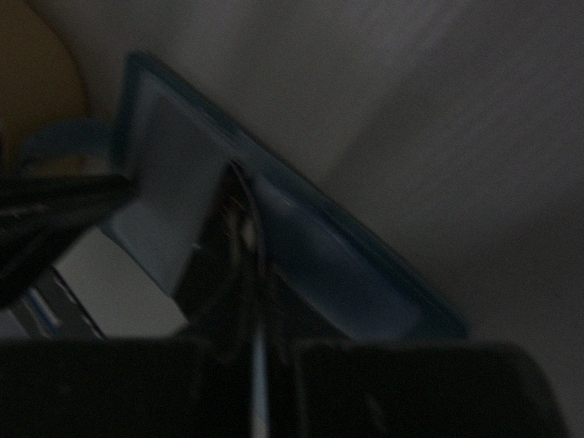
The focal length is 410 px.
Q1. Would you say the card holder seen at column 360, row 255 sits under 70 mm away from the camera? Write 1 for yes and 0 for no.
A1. 0

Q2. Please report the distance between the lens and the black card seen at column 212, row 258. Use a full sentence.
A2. The camera sees the black card seen at column 212, row 258 at a depth of 166 mm.

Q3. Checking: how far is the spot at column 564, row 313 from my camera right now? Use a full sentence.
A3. From where the picture was taken, the spot at column 564, row 313 is about 110 mm away.

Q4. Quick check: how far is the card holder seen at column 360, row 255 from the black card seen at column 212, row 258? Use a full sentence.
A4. A string stretched from the card holder seen at column 360, row 255 to the black card seen at column 212, row 258 would measure 65 mm.

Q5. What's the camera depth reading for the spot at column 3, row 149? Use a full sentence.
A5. The distance from the camera to the spot at column 3, row 149 is 170 mm.

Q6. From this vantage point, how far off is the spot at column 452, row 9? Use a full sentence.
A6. Relative to the camera, the spot at column 452, row 9 sits at a depth of 100 mm.

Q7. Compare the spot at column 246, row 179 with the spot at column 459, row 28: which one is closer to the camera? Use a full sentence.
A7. Comparing how far the spot at column 246, row 179 and the spot at column 459, row 28 are from the camera, the nearer is the spot at column 459, row 28.

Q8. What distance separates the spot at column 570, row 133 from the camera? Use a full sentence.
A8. In this image, the depth of the spot at column 570, row 133 is roughly 96 mm.

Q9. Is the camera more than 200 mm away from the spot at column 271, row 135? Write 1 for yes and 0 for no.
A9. 0

